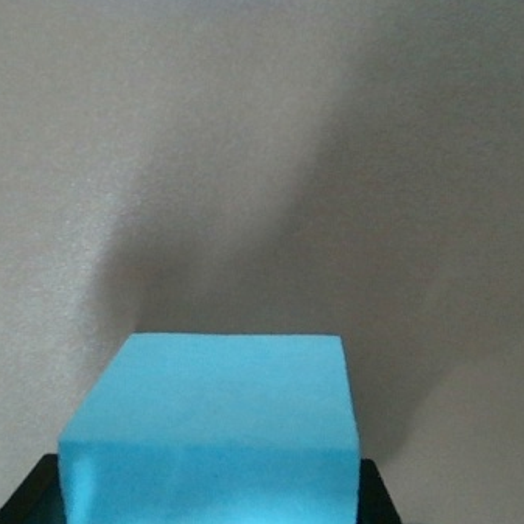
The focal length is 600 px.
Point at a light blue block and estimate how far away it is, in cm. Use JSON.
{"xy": [207, 453], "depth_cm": 12.0}
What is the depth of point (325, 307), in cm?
17.2
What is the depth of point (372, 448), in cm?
18.3
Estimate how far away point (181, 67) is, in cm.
15.7
